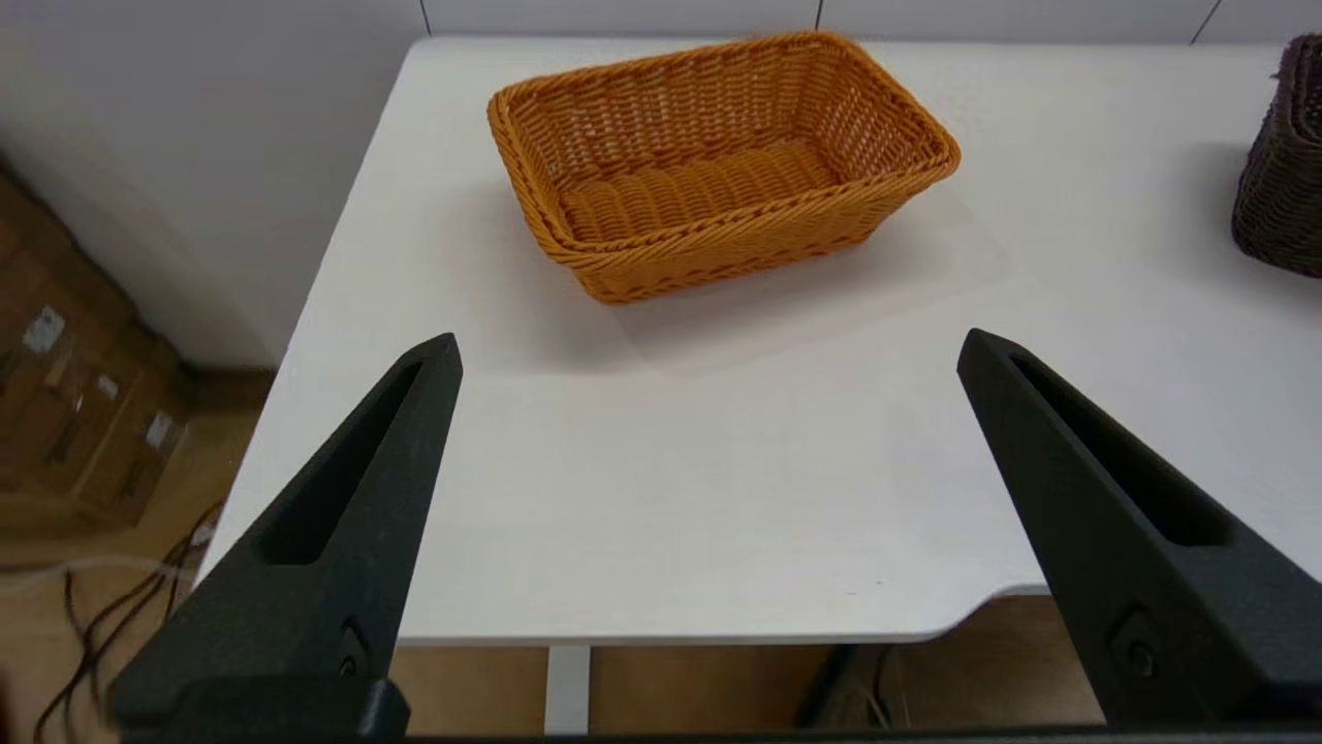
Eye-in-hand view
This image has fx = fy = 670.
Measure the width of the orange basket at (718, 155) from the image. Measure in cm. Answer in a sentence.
Width-wise, the orange basket at (718, 155) comes in at 17.9 centimeters.
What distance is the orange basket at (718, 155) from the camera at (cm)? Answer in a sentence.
The orange basket at (718, 155) sits 56.1 centimeters from the camera.
